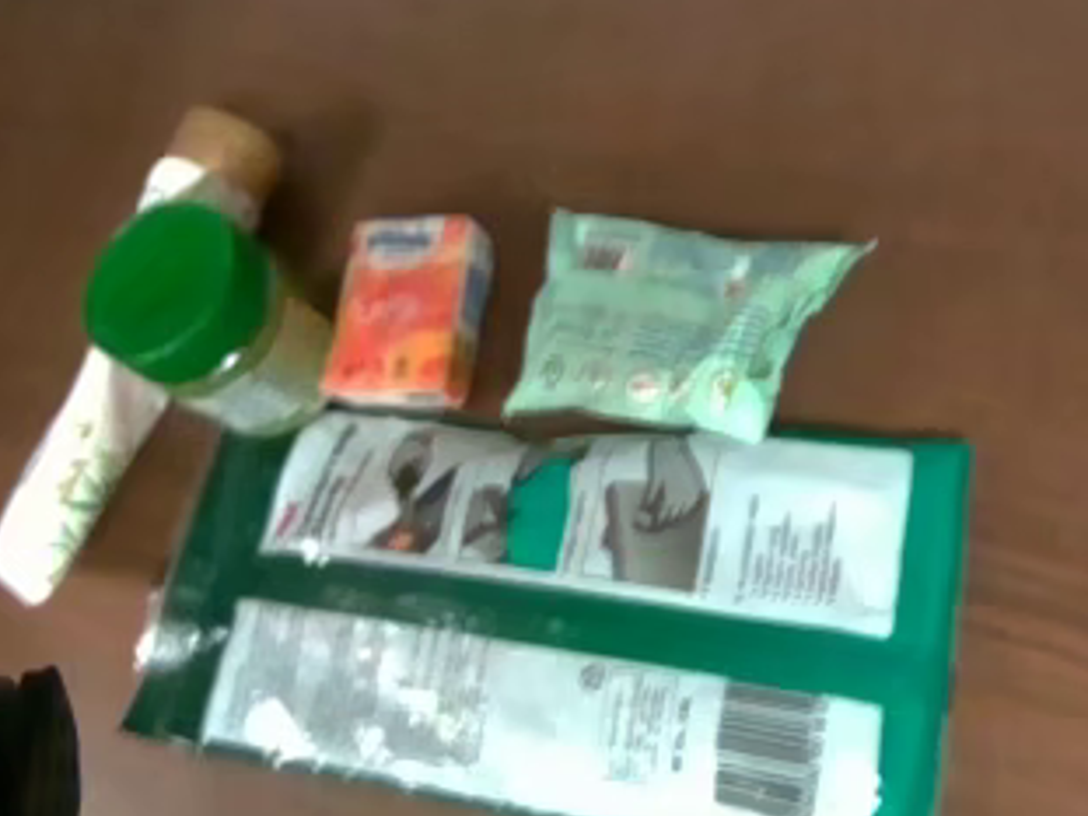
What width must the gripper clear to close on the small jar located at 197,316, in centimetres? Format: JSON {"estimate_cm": 6.0}
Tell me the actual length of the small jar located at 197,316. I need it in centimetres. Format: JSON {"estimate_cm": 9.2}
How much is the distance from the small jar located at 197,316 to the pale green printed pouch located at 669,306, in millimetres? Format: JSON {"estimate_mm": 165}
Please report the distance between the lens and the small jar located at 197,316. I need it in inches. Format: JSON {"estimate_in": 15.6}
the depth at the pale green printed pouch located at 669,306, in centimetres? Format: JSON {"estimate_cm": 39.9}
